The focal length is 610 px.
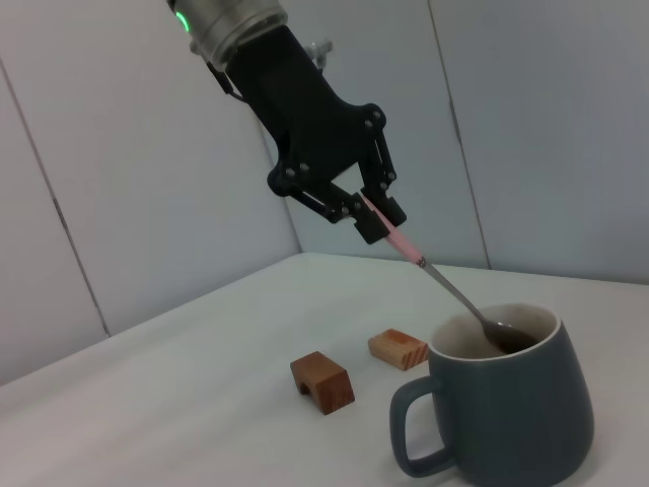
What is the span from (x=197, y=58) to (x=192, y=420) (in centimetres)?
60.7

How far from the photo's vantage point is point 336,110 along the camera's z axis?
0.393m

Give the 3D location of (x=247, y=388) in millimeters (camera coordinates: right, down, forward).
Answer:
(-81, 139, 597)

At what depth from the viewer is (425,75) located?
0.699m

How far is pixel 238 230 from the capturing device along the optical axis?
1.019 meters

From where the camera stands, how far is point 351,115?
395 millimetres

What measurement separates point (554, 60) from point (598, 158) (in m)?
0.100

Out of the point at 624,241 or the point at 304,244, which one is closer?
the point at 624,241

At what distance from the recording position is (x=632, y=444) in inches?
14.75

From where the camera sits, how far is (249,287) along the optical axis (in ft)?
3.106

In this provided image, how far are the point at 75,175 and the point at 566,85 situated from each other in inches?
26.04

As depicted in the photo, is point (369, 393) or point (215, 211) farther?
point (215, 211)

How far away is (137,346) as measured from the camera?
2.677 feet

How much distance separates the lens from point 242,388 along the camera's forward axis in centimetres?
60.0

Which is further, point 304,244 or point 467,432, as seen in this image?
point 304,244

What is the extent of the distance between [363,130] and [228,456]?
10.87 inches

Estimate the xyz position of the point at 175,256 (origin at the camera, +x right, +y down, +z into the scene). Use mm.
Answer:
(-244, 18, 967)

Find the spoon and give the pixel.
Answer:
(446, 285)
